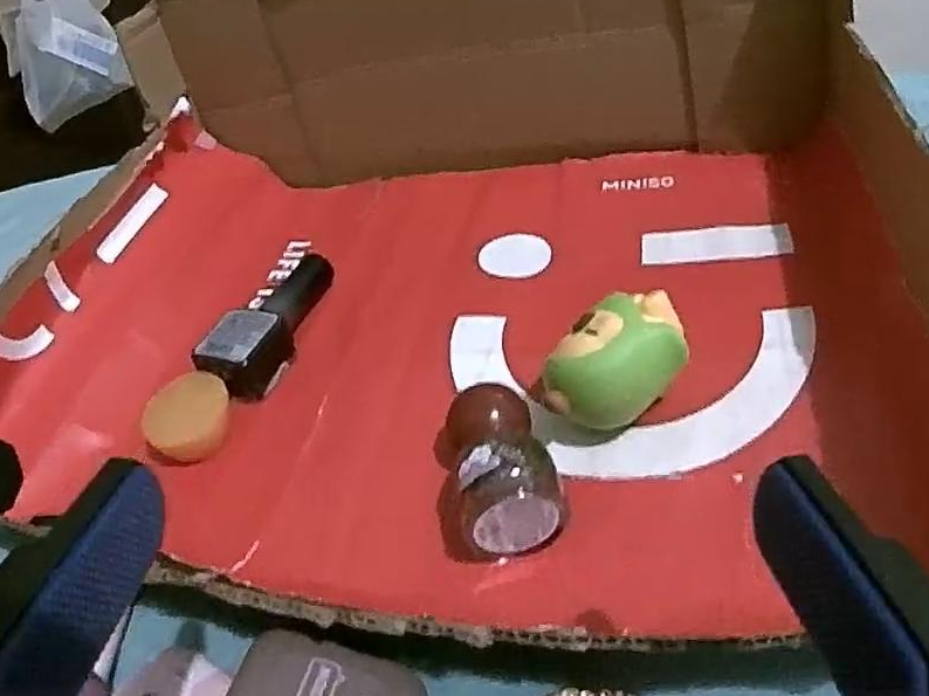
**If the gripper is at the image centre, which way, left or right, must it move in the image to get away from the green toy?**
left

**The green toy would vanish from the frame earliest under a pan in which direction, left or right?**
left

